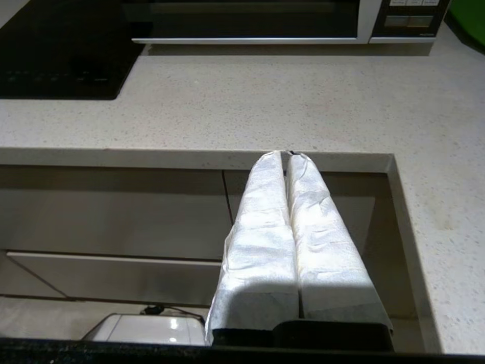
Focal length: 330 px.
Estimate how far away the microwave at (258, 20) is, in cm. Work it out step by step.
Physical size ≈ 47.8 cm
Edges: (127, 20), (441, 20)
Size in pixels = 441 - 127 = 314 px
Distance = focal length × physical size / size in pixels = 330 × 47.8 / 314 = 50.2 cm
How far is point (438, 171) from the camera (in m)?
0.389
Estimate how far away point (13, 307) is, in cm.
110.9
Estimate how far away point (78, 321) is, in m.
1.062
